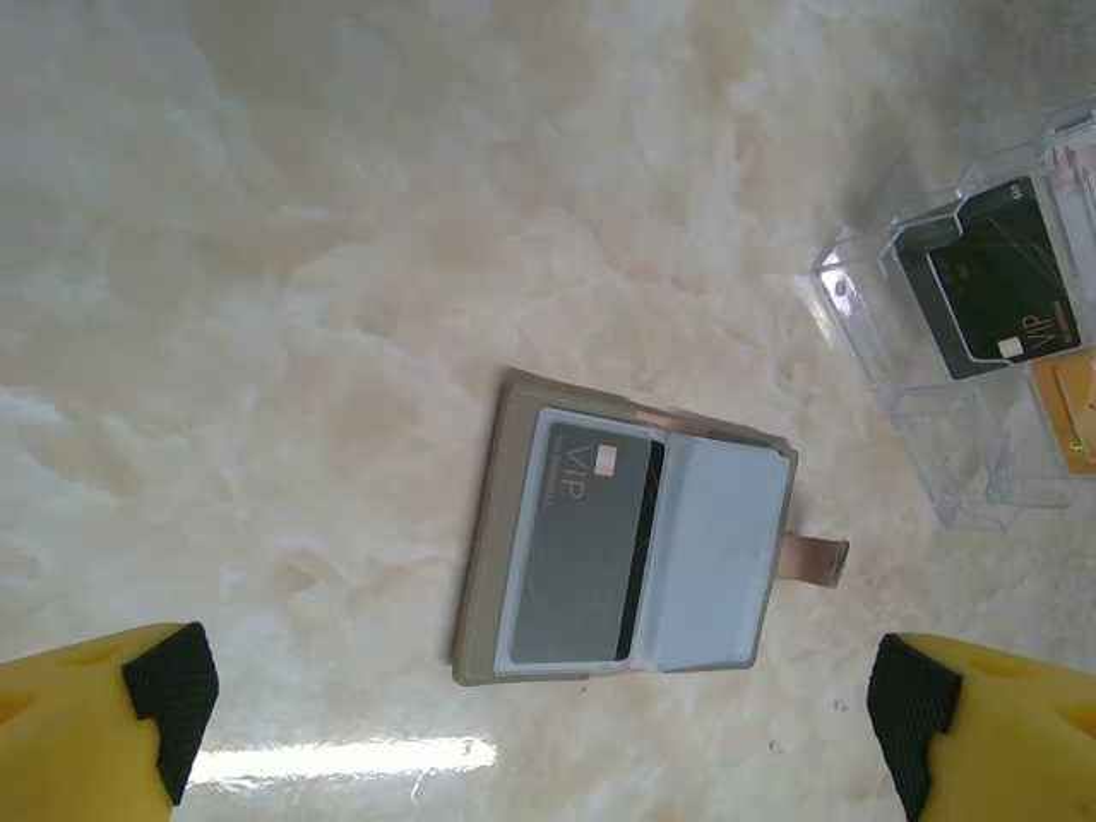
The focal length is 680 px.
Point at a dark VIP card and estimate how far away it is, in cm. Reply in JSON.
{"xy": [600, 475], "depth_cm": 24.8}
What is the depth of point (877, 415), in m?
0.352
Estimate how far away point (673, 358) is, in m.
0.273
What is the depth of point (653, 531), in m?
0.262
